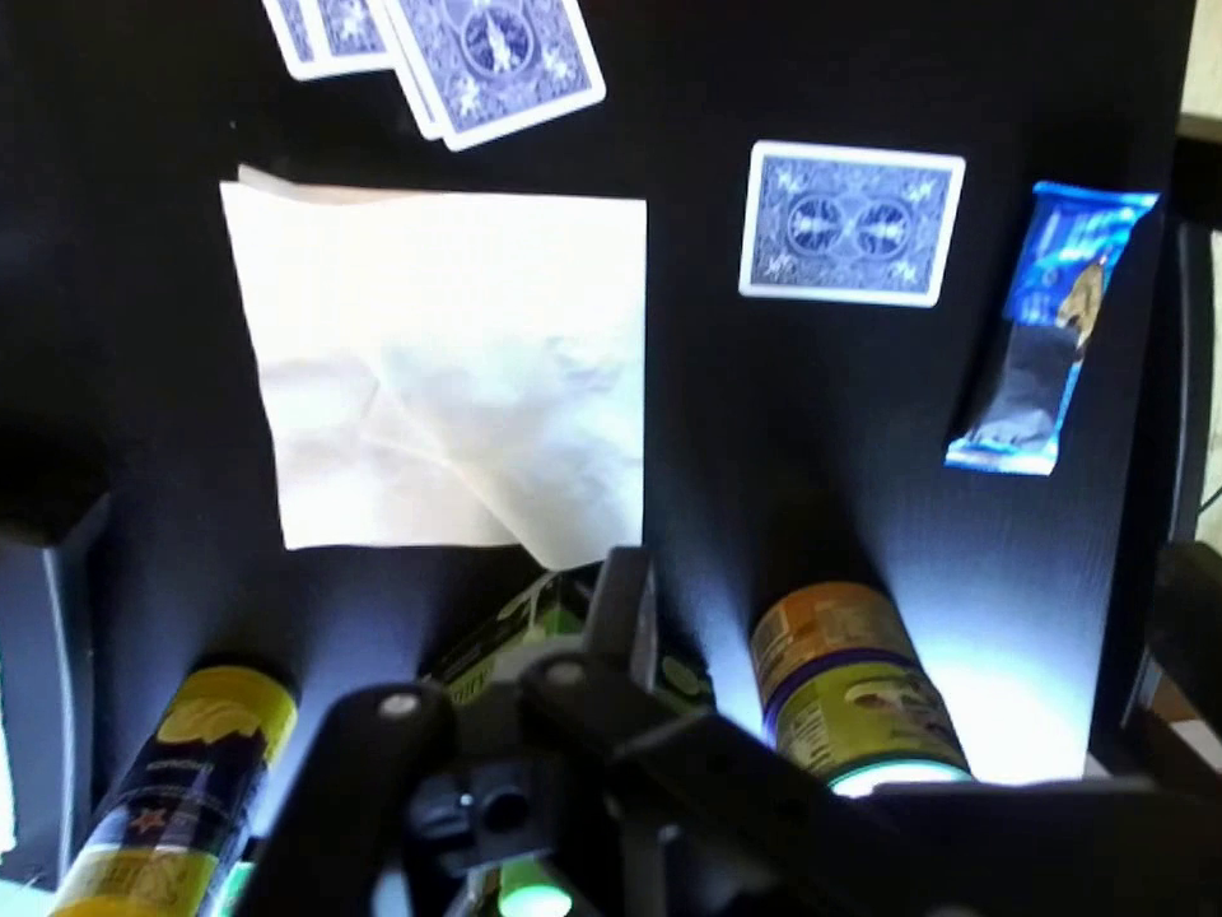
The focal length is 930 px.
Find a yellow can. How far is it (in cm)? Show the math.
Pixel: (163, 845)
Edges: (123, 777), (244, 839)
Apparent size = sqrt((244 - 123)^2 + (839 - 777)^2) = 136 px
Physical size: about 5.6 cm
Depth = focal length * physical size / apparent size = 930 * 5.6 / 136 = 38.3 cm
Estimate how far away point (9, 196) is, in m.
0.351
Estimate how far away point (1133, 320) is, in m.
0.429
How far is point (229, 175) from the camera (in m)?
0.355
